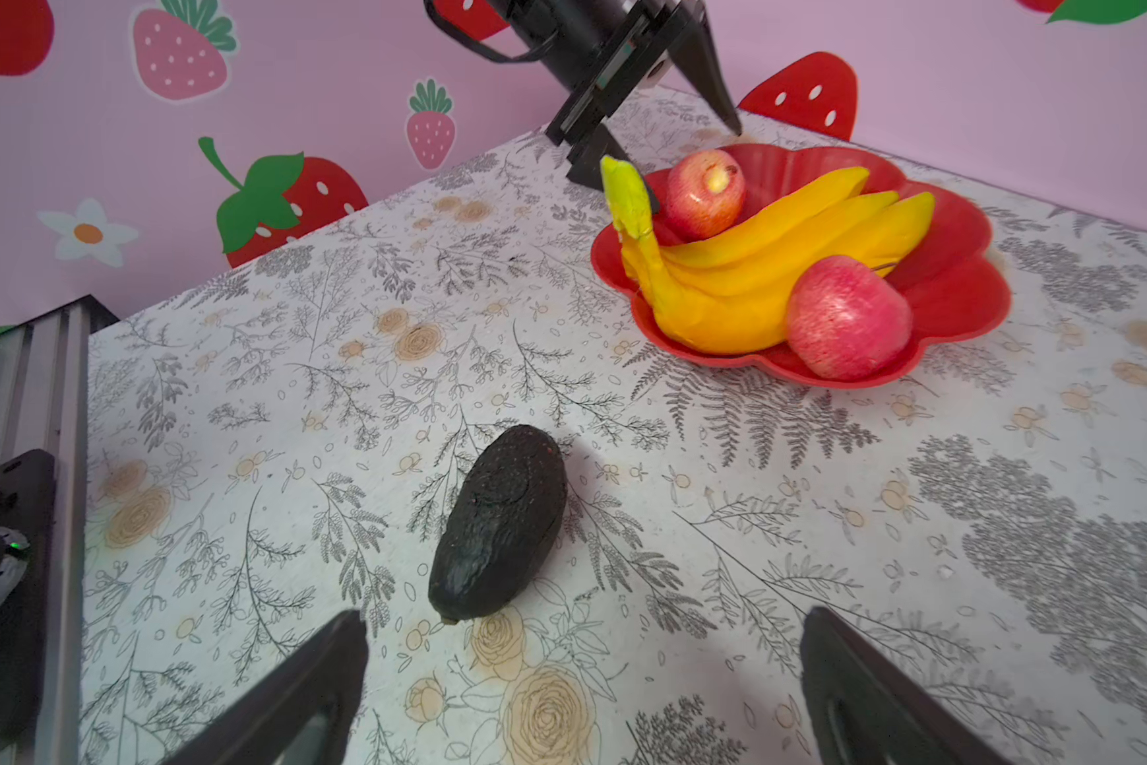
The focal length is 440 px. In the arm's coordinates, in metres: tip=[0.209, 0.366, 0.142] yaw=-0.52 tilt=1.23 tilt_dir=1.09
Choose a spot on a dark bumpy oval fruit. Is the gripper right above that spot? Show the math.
Dark bumpy oval fruit: at (510, 504)
Going straight down, the gripper lands at: (613, 731)
Error right in the image ≈ -0.040 m
Error up in the image ≈ 0.074 m
Image right, in the arm's axes = (cos(yaw), sin(yaw)) = (cos(-0.52), sin(-0.52)) = (0.868, -0.497)
Image up, in the arm's axes = (-sin(yaw), cos(yaw)) = (0.497, 0.868)
Move = error right × image right + error up × image up = -0.040 × (0.868, -0.497) + 0.074 × (0.497, 0.868) = (0.002, 0.084) m
New position = tip + move = (0.209, 0.366) + (0.002, 0.084) = (0.211, 0.450) m
Distance to move = √(0.002² + 0.084²) = 0.084 m
Lined up (within 0.02 m)? 0.084 ≥ 0.02, so no
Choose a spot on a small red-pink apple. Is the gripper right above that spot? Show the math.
Small red-pink apple: at (849, 317)
Going straight down, the gripper lands at: (613, 731)
Error right in the image ≈ 0.129 m
Error up in the image ≈ 0.142 m
Image right, in the arm's axes = (cos(yaw), sin(yaw)) = (cos(-0.52), sin(-0.52)) = (0.868, -0.497)
Image up, in the arm's axes = (-sin(yaw), cos(yaw)) = (0.497, 0.868)
Move = error right × image right + error up × image up = 0.129 × (0.868, -0.497) + 0.142 × (0.497, 0.868) = (0.183, 0.059) m
New position = tip + move = (0.209, 0.366) + (0.183, 0.059) = (0.392, 0.425) m
Distance to move = √(0.183² + 0.059²) = 0.192 m
Lined up (within 0.02 m)? 0.192 ≥ 0.02, so no
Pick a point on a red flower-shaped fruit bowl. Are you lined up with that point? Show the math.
Red flower-shaped fruit bowl: at (954, 290)
Going straight down, the gripper lands at: (613, 731)
Error right in the image ≈ 0.221 m
Error up in the image ≈ 0.191 m
Image right, in the arm's axes = (cos(yaw), sin(yaw)) = (cos(-0.52), sin(-0.52)) = (0.868, -0.497)
Image up, in the arm's axes = (-sin(yaw), cos(yaw)) = (0.497, 0.868)
Move = error right × image right + error up × image up = 0.221 × (0.868, -0.497) + 0.191 × (0.497, 0.868) = (0.287, 0.056) m
New position = tip + move = (0.209, 0.366) + (0.287, 0.056) = (0.496, 0.422) m
Distance to move = √(0.287² + 0.056²) = 0.292 m
Lined up (within 0.02 m)? 0.292 ≥ 0.02, so no
